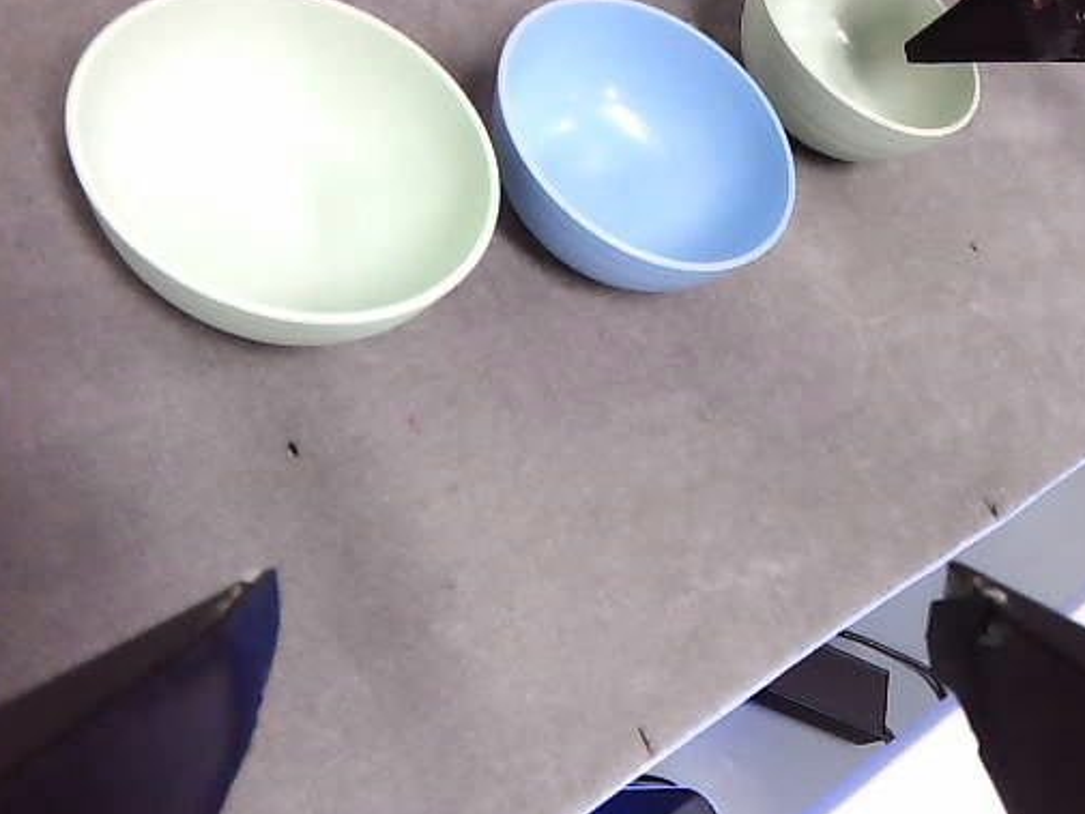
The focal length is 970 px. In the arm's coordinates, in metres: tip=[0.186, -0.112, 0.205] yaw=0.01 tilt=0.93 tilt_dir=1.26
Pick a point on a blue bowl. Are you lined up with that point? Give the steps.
Blue bowl: pixel (645, 153)
Where the gripper would land if lowered straight down: (349, 797)
Error right in the picture ≈ 0.100 m
Error up in the picture ≈ 0.286 m
Picture right, in the arm's axes = (cos(yaw), sin(yaw)) = (cos(0.01), sin(0.01)) = (1.000, 0.010)
Picture up, in the arm's axes = (-sin(yaw), cos(yaw)) = (-0.010, 1.000)
Move = error right * picture right + error up * picture up = 0.100 * (1.000, 0.010) + 0.286 * (-0.010, 1.000) = (0.097, 0.287) m
Target = tip + move = (0.186, -0.112) + (0.097, 0.287) = (0.283, 0.175) m
Length of the move = sqrt(0.097^2 + 0.287^2) = 0.303 m
Lined up (within 0.02 m)? 0.303 >= 0.02, so no
